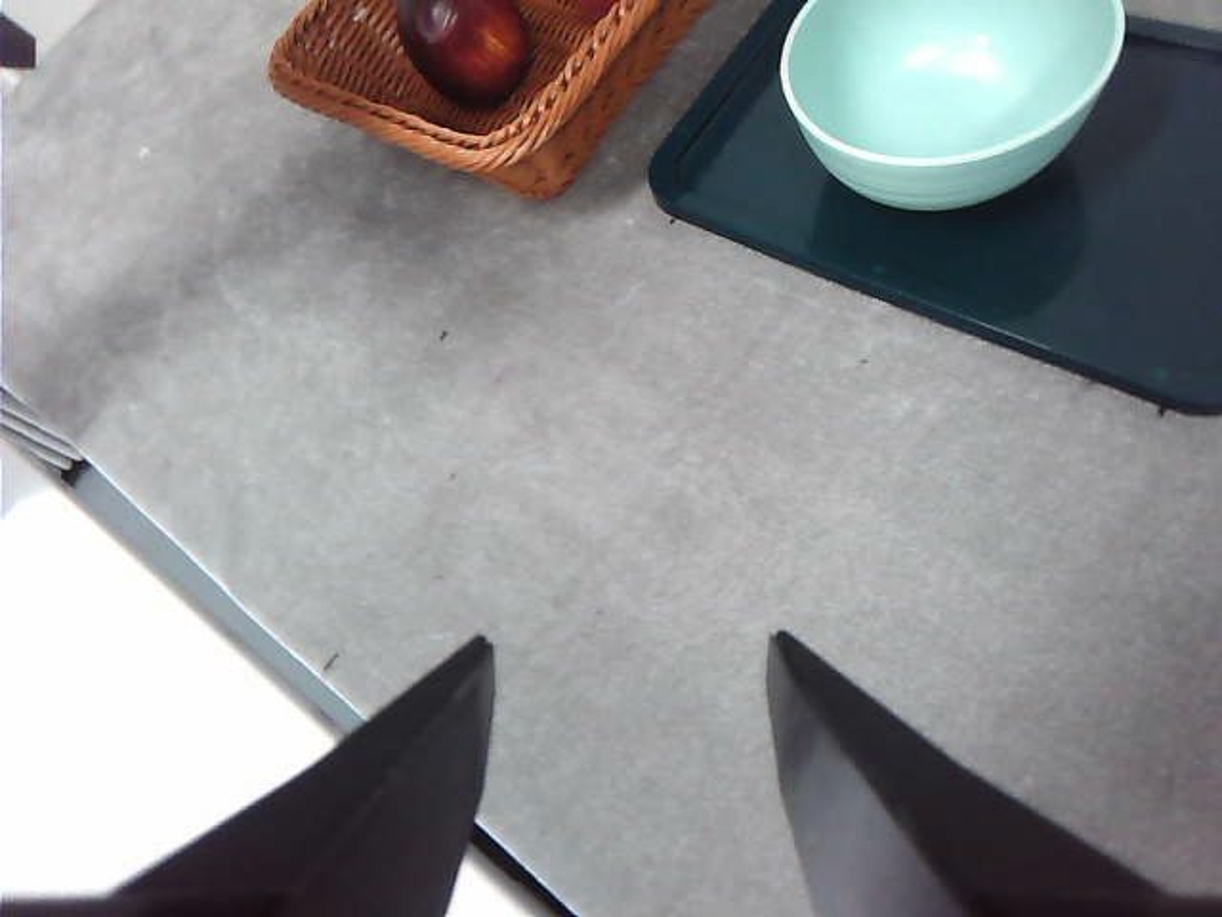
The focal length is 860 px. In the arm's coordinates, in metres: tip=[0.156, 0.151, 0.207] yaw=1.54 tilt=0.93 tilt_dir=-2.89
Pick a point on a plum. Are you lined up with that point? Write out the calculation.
Plum: pixel (463, 42)
Where the gripper would land if lowered vertically: (827, 819)
Gap right in the image: about -0.128 m
Gap up in the image: about 0.347 m
Image right, in the arm's axes = (cos(yaw), sin(yaw)) = (cos(1.54), sin(1.54)) = (0.031, 1.000)
Image up, in the arm's axes = (-sin(yaw), cos(yaw)) = (-1.000, 0.031)
Move = gap right * image right + gap up * image up = -0.128 * (0.031, 1.000) + 0.347 * (-1.000, 0.031) = (-0.351, -0.117) m
New position = tip + move = (0.156, 0.151) + (-0.351, -0.117) = (-0.195, 0.034) m
Distance to move = sqrt((-0.351)^2 + (-0.117)^2) = 0.370 m
Lined up (within 0.02 m)? 0.370 >= 0.02, so no
